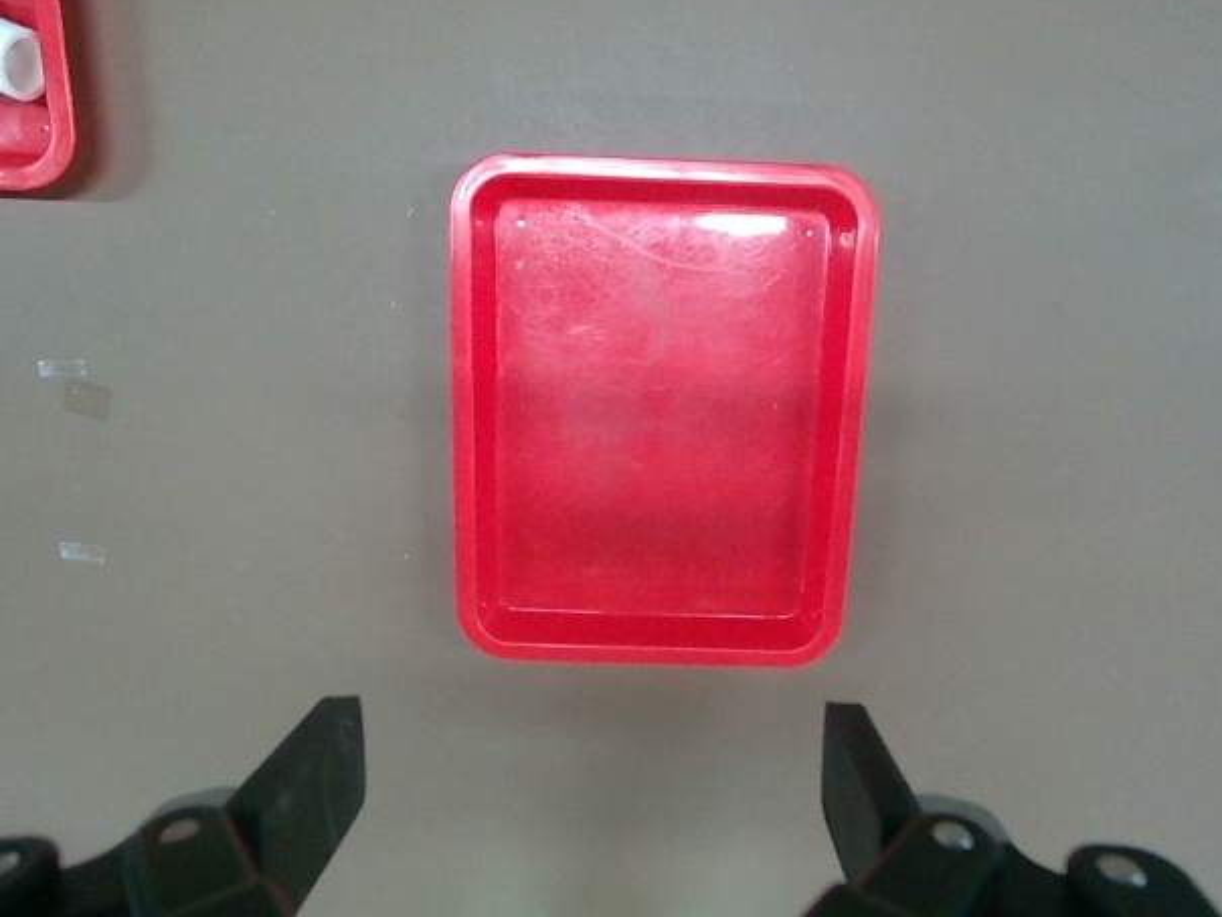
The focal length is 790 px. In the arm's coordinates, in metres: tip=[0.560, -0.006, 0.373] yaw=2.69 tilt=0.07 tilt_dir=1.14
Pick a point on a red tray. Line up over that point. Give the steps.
Red tray: pixel (662, 314)
Where the gripper would land: (630, 422)
Error right in the picture: about 0.023 m
Error up in the picture: about 0.072 m
Picture right, in the arm's axes = (cos(yaw), sin(yaw)) = (cos(2.69), sin(2.69)) = (-0.900, 0.436)
Picture up, in the arm's axes = (-sin(yaw), cos(yaw)) = (-0.436, -0.900)
Move = error right * picture right + error up * picture up = 0.023 * (-0.900, 0.436) + 0.072 * (-0.436, -0.900) = (-0.052, -0.055) m
New position = tip + move = (0.560, -0.006) + (-0.052, -0.055) = (0.508, -0.061) m
Distance to move = sqrt((-0.052)^2 + (-0.055)^2) = 0.076 m
Lined up before the move (within 0.02 m)? 0.076 >= 0.02, so no
